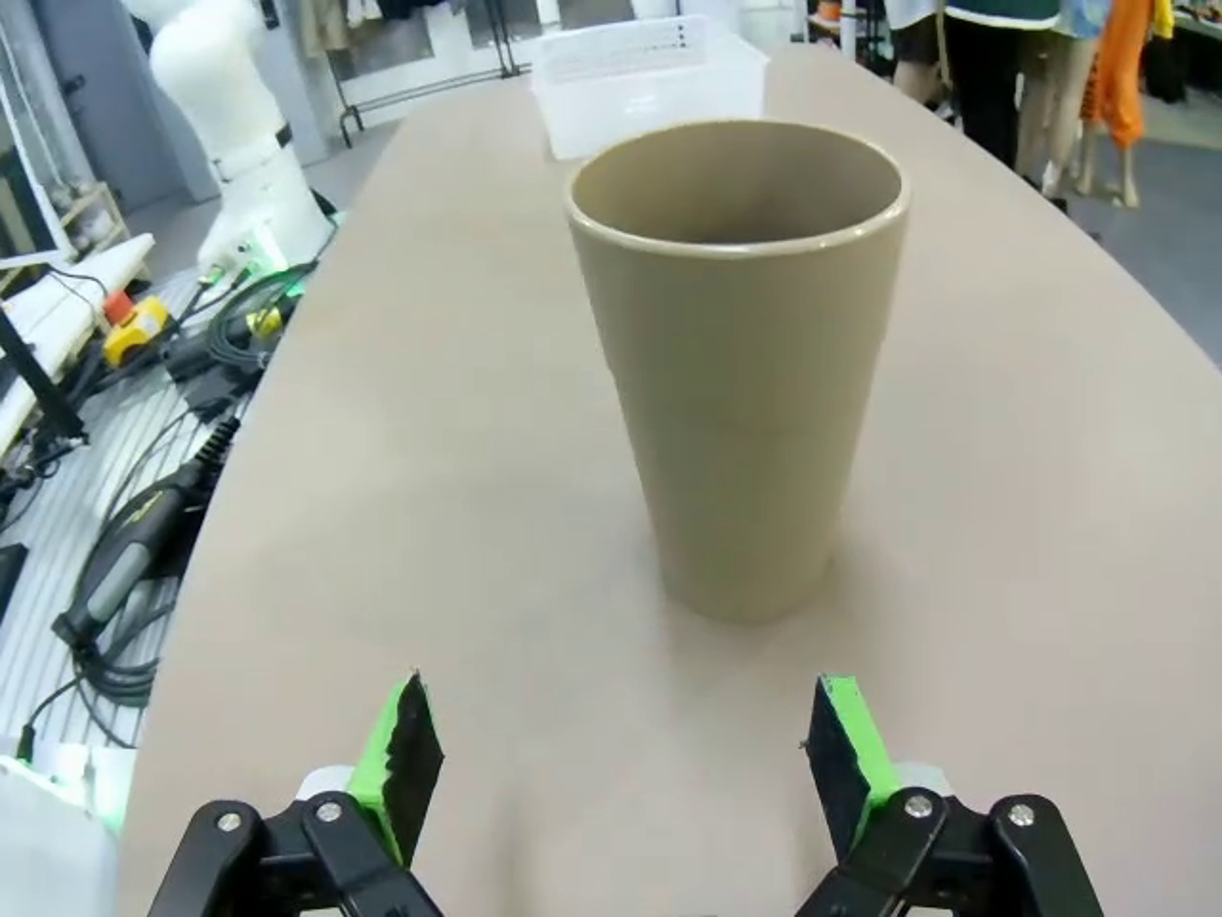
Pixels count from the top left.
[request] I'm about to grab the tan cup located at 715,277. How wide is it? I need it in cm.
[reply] 7.2 centimeters
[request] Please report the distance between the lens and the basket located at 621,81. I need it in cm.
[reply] 52.4 centimeters
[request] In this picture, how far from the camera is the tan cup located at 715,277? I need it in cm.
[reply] 13.9 centimeters
